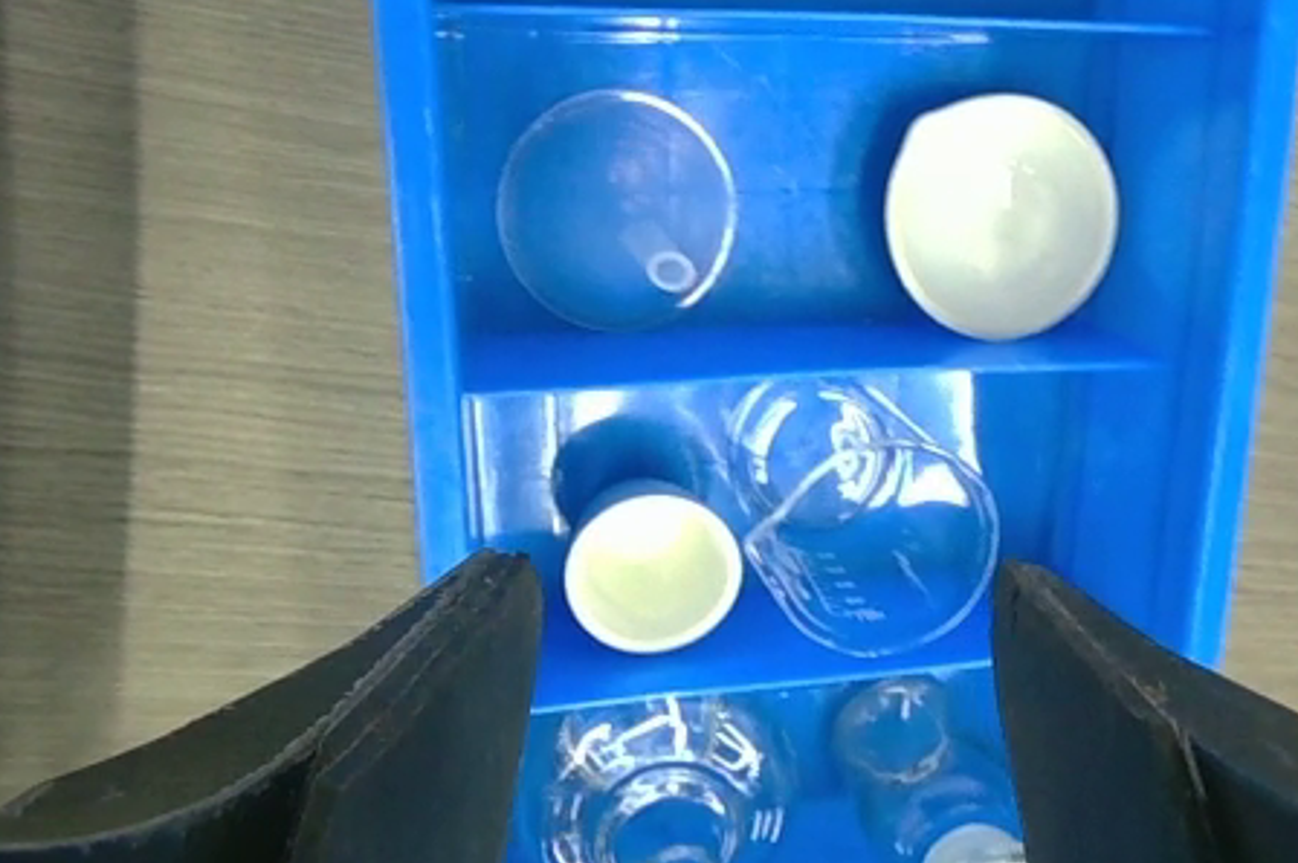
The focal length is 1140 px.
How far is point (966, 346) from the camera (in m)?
0.30
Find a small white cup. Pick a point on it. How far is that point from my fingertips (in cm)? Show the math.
Where the fingertips would meet: at (762, 572), depth ~ 14.9 cm
Small white cup: at (653, 563), depth ~ 30.1 cm
Forward = object depth - fingertip depth = 30.1 - 14.9 = 15.2 cm
Right of the fingertips ~ -3.2 cm
Down from the fingertips ~ 1.6 cm
Straight-line distance = sqrt(forward**2 + right**2 + down**2) = sqrt(15.2**2 + (-3.2)**2 + 1.6**2) = 15.6 cm
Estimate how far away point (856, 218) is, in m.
0.32
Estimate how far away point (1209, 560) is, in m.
0.29
